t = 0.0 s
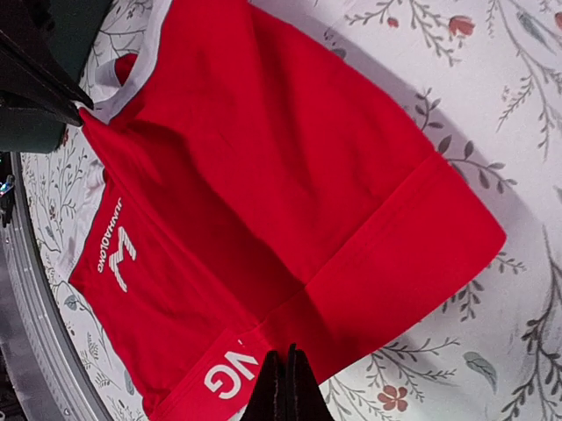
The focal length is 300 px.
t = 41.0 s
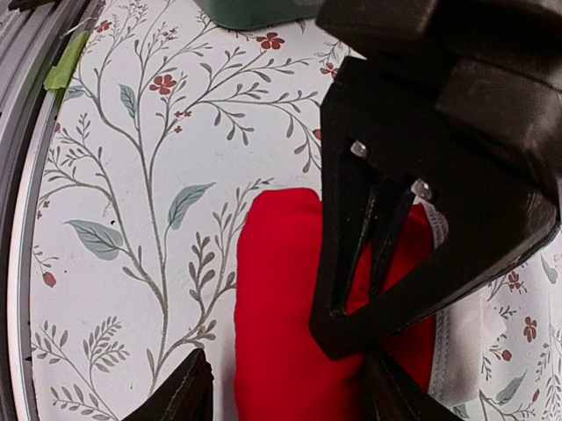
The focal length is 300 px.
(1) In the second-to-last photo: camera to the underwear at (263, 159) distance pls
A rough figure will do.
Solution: 12 cm.
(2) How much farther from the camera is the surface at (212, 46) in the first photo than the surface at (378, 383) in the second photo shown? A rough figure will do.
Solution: 7 cm.
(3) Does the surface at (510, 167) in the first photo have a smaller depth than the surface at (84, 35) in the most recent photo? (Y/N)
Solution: Y.
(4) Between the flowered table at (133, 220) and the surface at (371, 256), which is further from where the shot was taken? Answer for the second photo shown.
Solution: The flowered table at (133, 220).
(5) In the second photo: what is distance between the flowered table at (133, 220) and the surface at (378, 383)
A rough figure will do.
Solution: 12 cm.
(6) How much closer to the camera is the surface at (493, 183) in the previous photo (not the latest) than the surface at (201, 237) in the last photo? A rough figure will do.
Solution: 4 cm.
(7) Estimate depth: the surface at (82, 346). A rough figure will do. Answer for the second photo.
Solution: 10 cm.
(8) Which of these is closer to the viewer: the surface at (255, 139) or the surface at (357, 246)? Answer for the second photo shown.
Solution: The surface at (357, 246).
